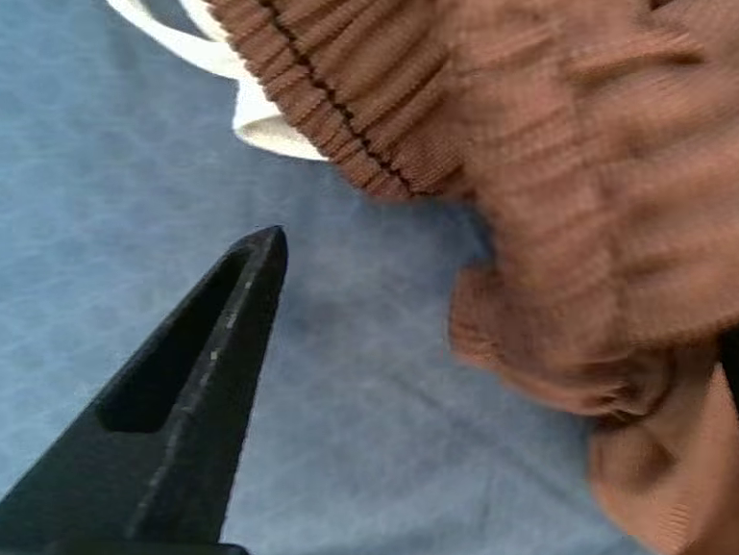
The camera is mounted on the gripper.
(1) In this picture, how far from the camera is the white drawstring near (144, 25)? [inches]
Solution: 5.0 in or so.
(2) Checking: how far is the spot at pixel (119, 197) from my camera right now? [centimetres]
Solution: That's 13.3 cm.
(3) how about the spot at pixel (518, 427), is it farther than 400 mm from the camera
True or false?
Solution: False.
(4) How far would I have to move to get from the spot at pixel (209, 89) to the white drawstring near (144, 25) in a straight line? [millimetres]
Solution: Somewhere around 16 mm.
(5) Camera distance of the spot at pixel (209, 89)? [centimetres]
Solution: It's roughly 13.1 cm from the lens.
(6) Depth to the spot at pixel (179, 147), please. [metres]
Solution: The spot at pixel (179, 147) sits about 0.132 m away.
